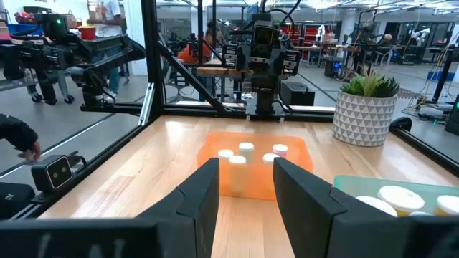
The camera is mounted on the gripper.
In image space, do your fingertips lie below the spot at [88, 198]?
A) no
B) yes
A
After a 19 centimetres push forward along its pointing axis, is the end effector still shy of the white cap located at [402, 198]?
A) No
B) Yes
A
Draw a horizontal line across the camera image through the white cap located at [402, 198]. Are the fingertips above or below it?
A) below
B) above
B
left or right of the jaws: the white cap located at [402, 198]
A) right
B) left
A
